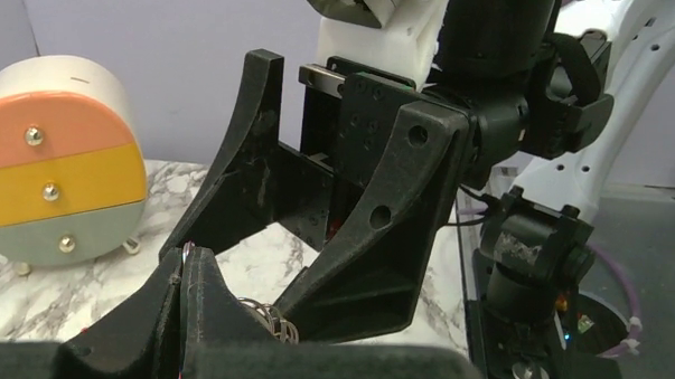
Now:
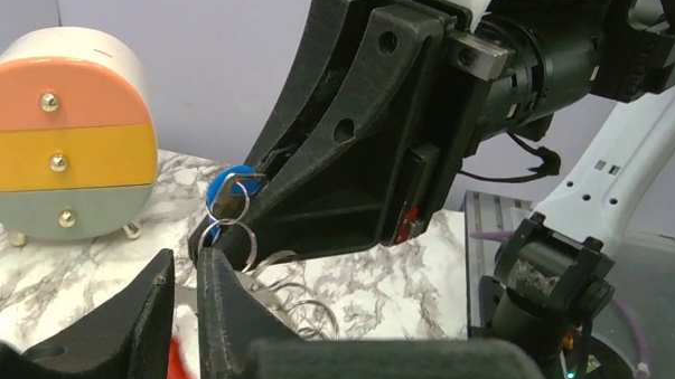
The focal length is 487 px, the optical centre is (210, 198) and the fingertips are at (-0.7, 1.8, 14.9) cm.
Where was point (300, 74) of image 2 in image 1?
[239, 115]
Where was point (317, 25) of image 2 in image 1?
[249, 79]
